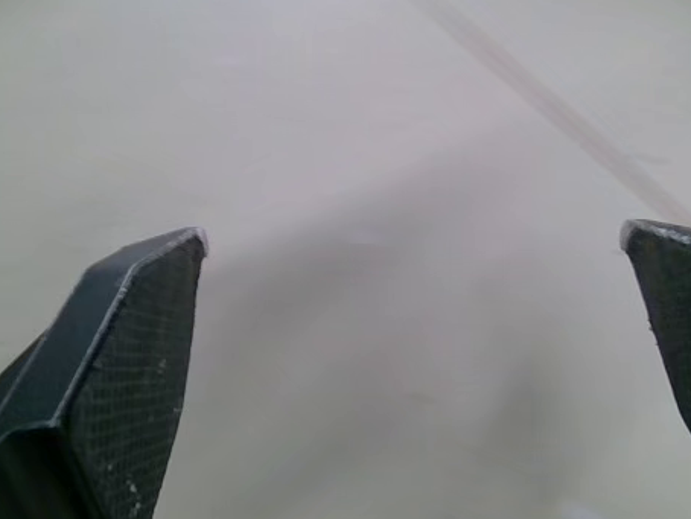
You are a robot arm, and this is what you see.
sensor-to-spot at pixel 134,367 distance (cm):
7.1
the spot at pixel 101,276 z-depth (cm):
7.2
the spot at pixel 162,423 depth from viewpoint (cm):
7.9
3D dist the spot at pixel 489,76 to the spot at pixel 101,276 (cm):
18.9
